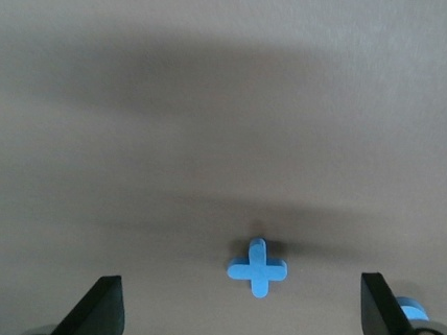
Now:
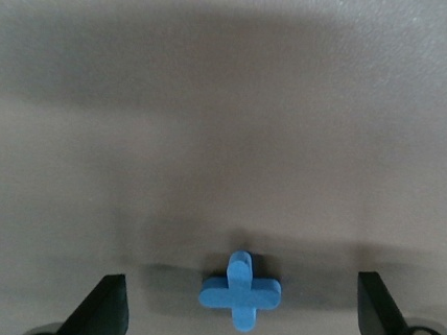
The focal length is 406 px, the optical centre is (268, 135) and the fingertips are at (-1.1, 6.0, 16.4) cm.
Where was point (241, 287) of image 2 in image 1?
[258, 263]
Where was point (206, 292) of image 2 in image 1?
[232, 268]
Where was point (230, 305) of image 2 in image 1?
[250, 277]
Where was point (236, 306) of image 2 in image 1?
[254, 278]
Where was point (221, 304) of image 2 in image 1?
[244, 276]
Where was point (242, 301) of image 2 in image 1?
[259, 274]
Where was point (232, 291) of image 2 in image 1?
[252, 266]
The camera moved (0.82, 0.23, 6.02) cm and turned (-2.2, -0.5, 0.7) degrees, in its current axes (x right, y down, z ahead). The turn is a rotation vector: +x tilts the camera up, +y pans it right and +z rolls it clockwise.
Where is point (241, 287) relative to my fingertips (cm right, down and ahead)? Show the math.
In image 1: (258, 263)
Lens distortion: small
Corrected for the turn = (258, 263) rotated by (2.2, 0.5, -0.7) degrees = (263, 246)
Parallax in y = 246 - 287 = -41 px
Pixels from centre = 246 - 135 = 111 px
Depth = (focal length * move down - pixels from centre * move ahead) / parallax = (406 * 0.23 - 111 * 6.02) / (-41) = (93.38 - 668.22) / (-41) = -574.84 / (-41) = 14.0 cm
Right of the camera = (x - centre x) * depth / focal length = (241 - 268) * 14.0 / 406 = -0.9 cm
Down from the camera = (y - centre y) * depth / focal length = (287 - 135) * 14.0 / 406 = 5.2 cm
Offset = (right, down, depth) - fingertips = (-0.9, 5.2, 14.0) - (-1.1, 6.0, 16.4) = (0.2, -0.8, -2.4) cm
Between the fingers? yes
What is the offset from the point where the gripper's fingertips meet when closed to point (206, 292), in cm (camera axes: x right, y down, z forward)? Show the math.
In image 1: (232, 268)
Lens distortion: small
Corrected for the turn = (232, 268) rotated by (2.2, 0.5, -0.7) degrees = (237, 251)
Parallax in y = 251 - 292 = -41 px
Pixels from centre = 251 - 135 = 116 px
Depth = (focal length * move down - pixels from centre * move ahead) / parallax = (406 * 0.23 - 116 * 6.02) / (-41) = (93.38 - 698.32) / (-41) = -604.94 / (-41) = 14.8 cm
Right of the camera = (x - centre x) * depth / focal length = (206 - 268) * 14.8 / 406 = -2.3 cm
Down from the camera = (y - centre y) * depth / focal length = (292 - 135) * 14.8 / 406 = 5.7 cm
Offset = (right, down, depth) - fingertips = (-2.3, 5.7, 14.8) - (-1.1, 6.0, 16.4) = (-1.2, -0.3, -1.6) cm
Between the fingers? yes
